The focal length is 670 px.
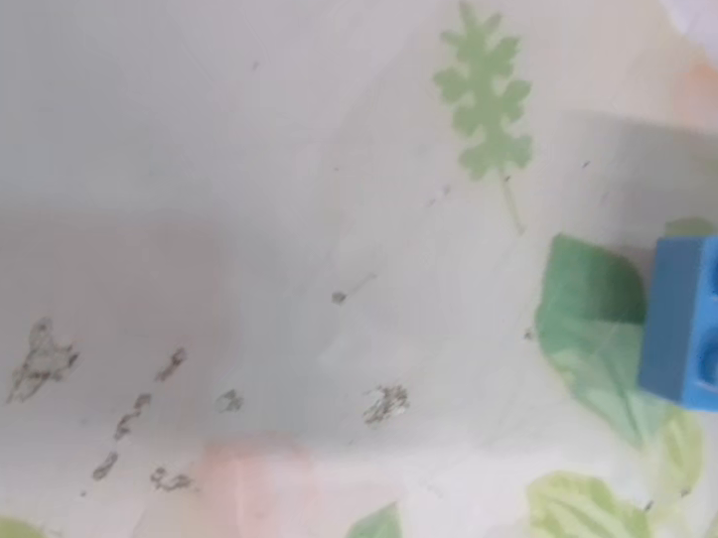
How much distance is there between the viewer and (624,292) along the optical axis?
6.29 inches

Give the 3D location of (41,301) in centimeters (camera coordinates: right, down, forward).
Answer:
(-6.3, 0.7, 14.4)

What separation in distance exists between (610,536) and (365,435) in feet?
0.227

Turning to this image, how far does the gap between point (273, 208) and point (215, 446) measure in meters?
0.050

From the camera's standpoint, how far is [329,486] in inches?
5.96

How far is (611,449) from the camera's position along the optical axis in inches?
6.29

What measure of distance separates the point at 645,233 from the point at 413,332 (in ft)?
0.206

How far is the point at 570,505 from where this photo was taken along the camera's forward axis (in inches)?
6.24

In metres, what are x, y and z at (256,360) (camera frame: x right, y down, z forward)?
(-0.022, 0.019, 0.150)

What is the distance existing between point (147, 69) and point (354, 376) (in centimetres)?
7.3

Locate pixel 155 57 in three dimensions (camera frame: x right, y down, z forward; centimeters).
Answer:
(-4.0, -3.9, 14.7)

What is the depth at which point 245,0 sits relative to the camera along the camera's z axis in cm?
14.9

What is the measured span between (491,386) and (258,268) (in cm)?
5.9

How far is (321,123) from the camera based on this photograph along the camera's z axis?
5.94 inches

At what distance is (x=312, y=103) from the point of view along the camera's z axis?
15.1cm

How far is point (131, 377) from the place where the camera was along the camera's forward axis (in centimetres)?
14.7

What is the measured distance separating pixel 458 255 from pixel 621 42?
0.063 meters

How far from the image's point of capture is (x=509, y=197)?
0.156 metres
